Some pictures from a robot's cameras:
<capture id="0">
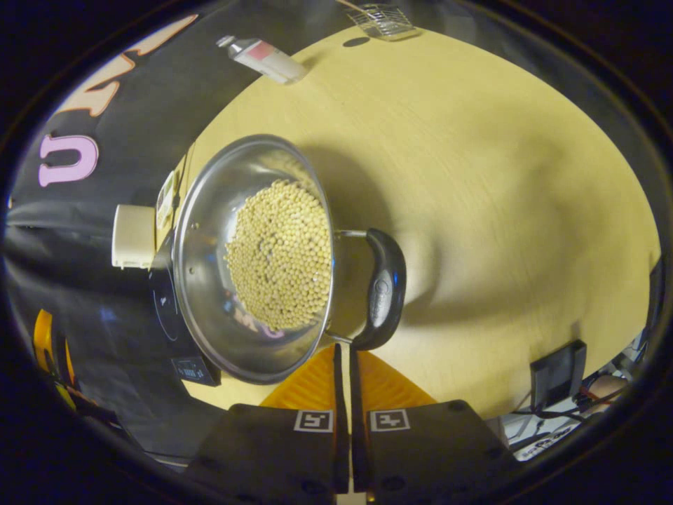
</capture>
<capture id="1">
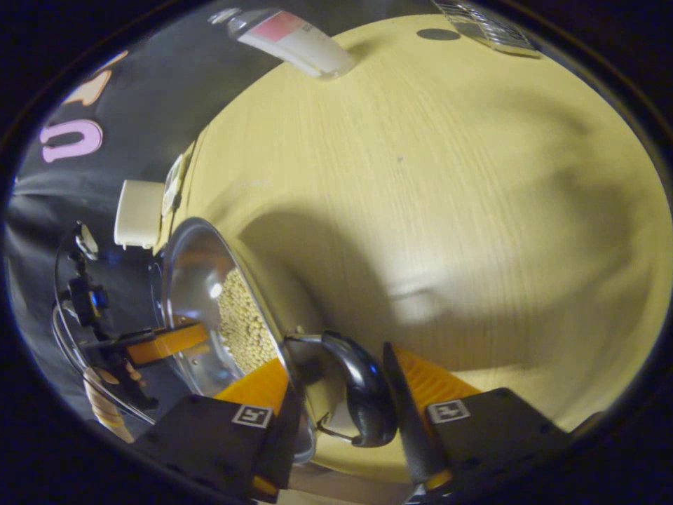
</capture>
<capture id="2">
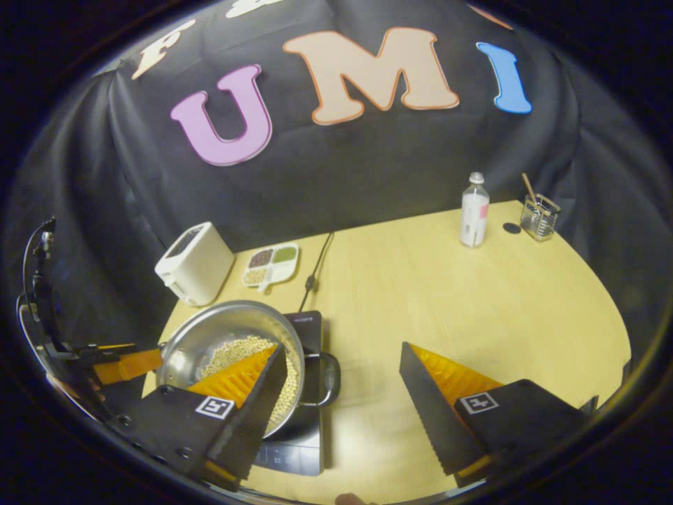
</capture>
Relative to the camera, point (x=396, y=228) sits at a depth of 61.2 centimeters.
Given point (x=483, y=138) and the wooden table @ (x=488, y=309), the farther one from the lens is point (x=483, y=138).
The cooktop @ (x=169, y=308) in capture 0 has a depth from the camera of 37.0 centimeters.
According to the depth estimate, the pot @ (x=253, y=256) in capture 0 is 27.7 centimeters from the camera.
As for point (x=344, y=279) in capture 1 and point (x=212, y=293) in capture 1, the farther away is point (x=212, y=293) in capture 1.
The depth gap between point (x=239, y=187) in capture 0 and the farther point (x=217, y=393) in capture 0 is 12.4 centimeters.
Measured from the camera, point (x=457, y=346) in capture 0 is 15.9 centimeters away.
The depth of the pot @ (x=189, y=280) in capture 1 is 24.7 centimeters.
